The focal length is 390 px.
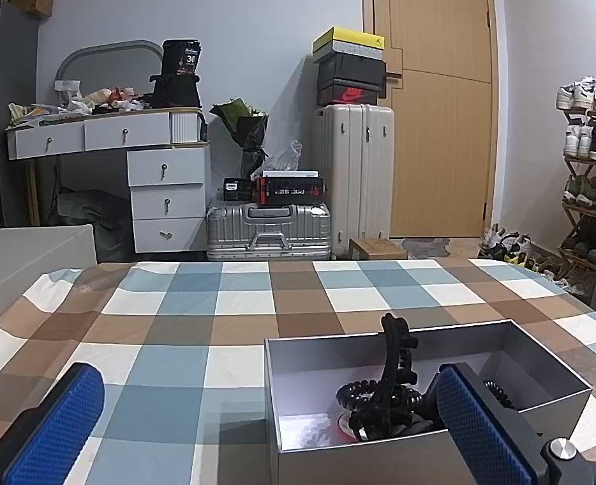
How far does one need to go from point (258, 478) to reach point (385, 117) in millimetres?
1625

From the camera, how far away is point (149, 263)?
534 millimetres

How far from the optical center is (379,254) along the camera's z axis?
1499mm

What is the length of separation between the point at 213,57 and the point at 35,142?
1.011 meters

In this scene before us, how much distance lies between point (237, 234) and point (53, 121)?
1004 mm

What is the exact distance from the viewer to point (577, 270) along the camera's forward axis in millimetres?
1453

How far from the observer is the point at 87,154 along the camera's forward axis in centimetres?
189.1

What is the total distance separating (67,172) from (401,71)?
1980mm

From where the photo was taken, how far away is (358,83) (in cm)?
168.5

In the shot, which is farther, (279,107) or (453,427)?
(279,107)

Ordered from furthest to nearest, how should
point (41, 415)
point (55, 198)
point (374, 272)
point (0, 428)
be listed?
point (55, 198) > point (374, 272) > point (0, 428) > point (41, 415)

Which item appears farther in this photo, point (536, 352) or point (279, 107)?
point (279, 107)

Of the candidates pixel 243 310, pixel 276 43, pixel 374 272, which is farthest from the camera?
pixel 276 43

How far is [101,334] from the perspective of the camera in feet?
1.121

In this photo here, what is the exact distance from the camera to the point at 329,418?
0.811 feet

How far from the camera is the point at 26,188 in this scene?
1.657m

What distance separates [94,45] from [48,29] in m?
0.345

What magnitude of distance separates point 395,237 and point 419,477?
7.353ft

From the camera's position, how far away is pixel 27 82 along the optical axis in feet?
5.386

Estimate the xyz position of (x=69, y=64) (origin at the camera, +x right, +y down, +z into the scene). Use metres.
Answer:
(-1.217, -0.988, 1.716)

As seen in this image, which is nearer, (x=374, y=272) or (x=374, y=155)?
(x=374, y=272)

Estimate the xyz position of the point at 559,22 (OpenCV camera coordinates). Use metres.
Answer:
(1.453, -1.206, 1.540)

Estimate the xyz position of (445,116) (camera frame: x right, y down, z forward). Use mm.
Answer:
(899, -759, 2177)
